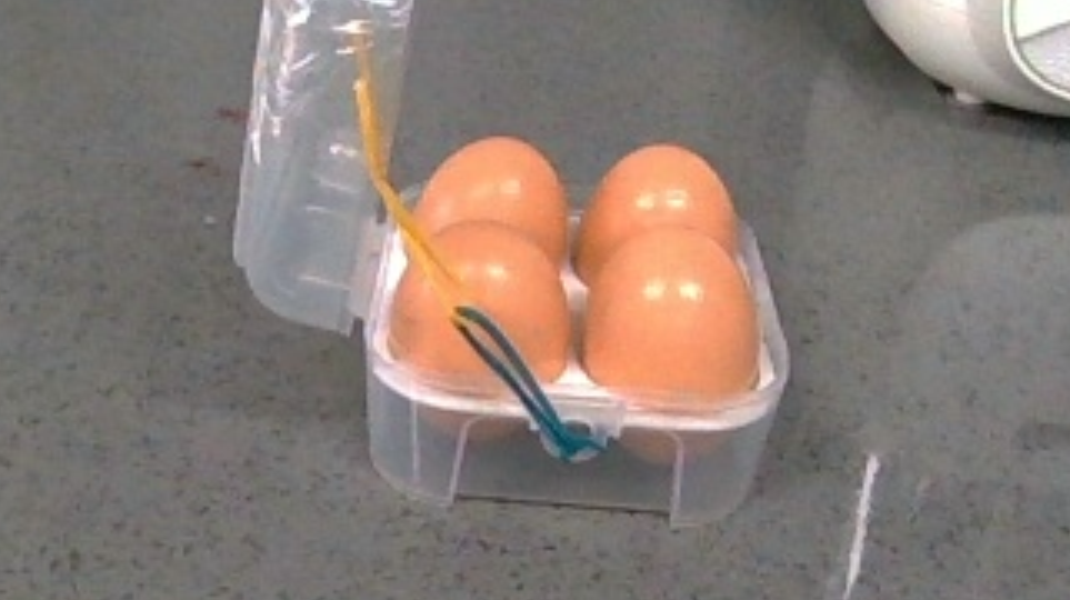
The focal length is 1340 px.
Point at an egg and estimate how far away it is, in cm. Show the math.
Position in the image: (661, 185)
Edge pixels: (582, 221), (729, 190)
Size in the image = √((729 - 582)² + (221 - 190)²) = 150 px
True size ≈ 3.9 cm
Distance = focal length · true size / size in the image = 1340 · 3.9 / 150 = 34.8 cm
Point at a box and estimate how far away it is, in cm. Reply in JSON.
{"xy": [485, 441], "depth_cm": 31.0}
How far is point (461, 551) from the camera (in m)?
0.308
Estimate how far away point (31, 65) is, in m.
0.555
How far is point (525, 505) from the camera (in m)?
0.323
